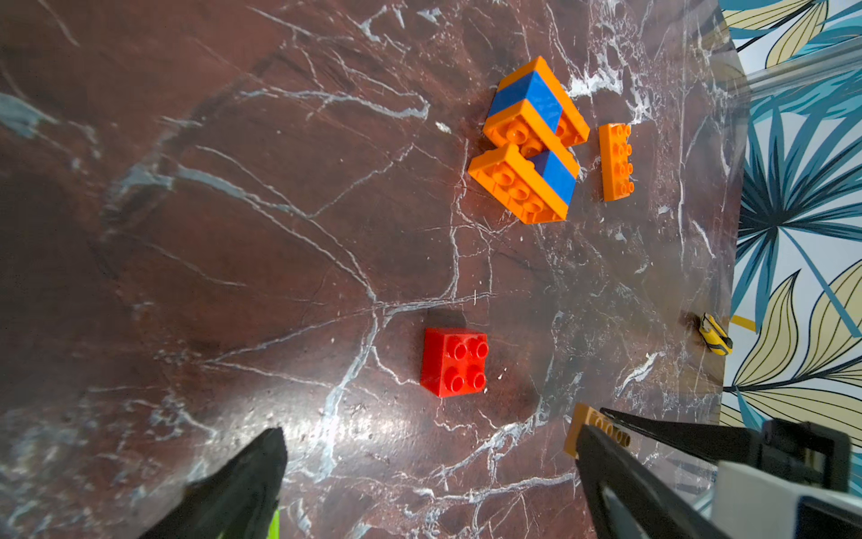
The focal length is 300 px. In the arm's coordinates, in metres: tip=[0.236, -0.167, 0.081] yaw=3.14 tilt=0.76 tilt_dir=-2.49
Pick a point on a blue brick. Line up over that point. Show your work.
Blue brick: at (528, 88)
Where the gripper would land: (347, 373)
Offset right in the image: about 0.097 m
Offset up in the image: about 0.144 m
Image right, in the arm's axes = (cos(yaw), sin(yaw)) = (cos(3.14), sin(3.14)) = (-1.000, 0.002)
Image up, in the arm's axes = (-sin(yaw), cos(yaw)) = (-0.002, -1.000)
Move = offset right * image right + offset up * image up = 0.097 * (-1.000, 0.002) + 0.144 * (-0.002, -1.000) = (-0.097, -0.144) m
Target = tip + move = (0.236, -0.167) + (-0.097, -0.144) = (0.139, -0.311) m
Length of the move = sqrt((-0.097)^2 + (-0.144)^2) = 0.174 m
Lined up already (within 0.02 m)? 0.174 >= 0.02, so no
